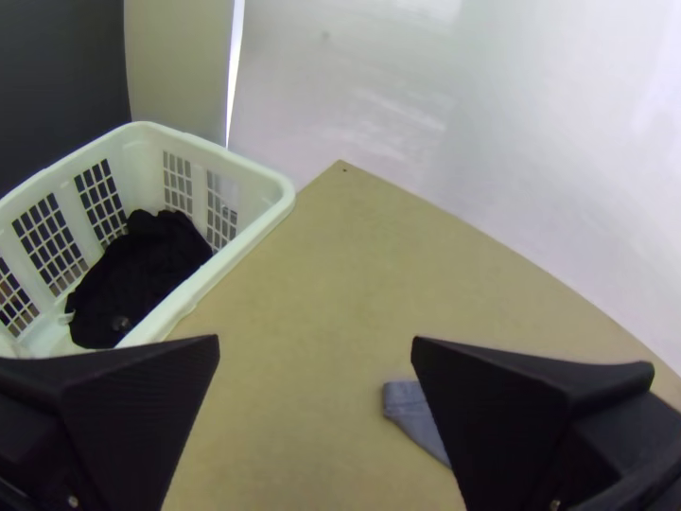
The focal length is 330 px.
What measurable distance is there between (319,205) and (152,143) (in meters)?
0.361

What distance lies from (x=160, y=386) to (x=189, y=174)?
0.538 metres

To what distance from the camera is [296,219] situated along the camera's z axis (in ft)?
1.372

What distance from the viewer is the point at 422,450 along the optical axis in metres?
0.249

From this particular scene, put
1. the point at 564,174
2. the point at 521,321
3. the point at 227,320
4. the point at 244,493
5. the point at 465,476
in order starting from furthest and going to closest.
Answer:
the point at 564,174, the point at 521,321, the point at 227,320, the point at 244,493, the point at 465,476

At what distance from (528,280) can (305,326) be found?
350 millimetres

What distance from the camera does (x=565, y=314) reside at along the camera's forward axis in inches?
16.27

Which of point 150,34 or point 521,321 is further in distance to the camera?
point 150,34

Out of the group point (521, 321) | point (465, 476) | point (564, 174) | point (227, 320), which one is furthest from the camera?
point (564, 174)

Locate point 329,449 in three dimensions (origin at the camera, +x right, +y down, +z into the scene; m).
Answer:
(-0.006, 0.160, 0.237)

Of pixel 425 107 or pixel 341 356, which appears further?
pixel 425 107

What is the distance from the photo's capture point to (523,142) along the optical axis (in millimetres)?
482

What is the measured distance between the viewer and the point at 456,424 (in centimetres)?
7.7

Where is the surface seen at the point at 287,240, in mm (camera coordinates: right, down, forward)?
(-64, -18, 389)

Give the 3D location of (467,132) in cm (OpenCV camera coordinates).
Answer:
(23.1, -21.9, 52.7)

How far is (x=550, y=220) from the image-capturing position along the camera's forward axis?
53.3cm

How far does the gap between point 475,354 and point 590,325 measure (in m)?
0.517

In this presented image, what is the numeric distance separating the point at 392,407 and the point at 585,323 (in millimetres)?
384

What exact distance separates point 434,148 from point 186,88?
27.88 inches

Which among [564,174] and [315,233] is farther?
[564,174]

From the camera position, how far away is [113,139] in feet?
1.558

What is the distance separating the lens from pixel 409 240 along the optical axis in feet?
1.437

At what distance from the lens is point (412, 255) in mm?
419
